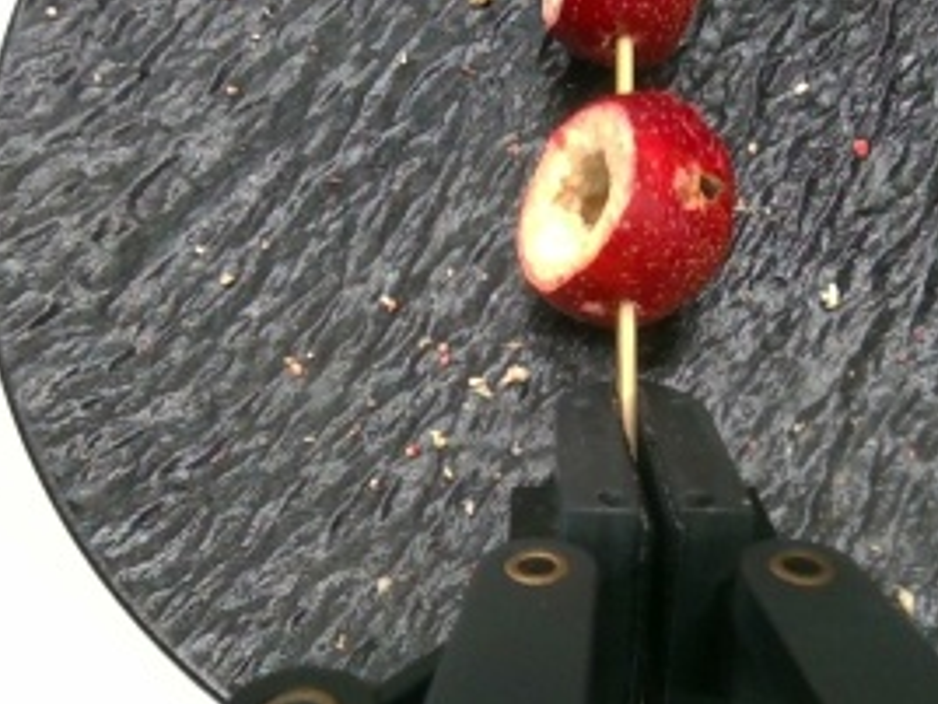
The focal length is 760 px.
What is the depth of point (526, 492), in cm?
9.2
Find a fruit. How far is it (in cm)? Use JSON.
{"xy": [631, 190], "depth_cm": 8.6}
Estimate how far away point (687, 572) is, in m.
0.076
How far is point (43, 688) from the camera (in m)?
0.121
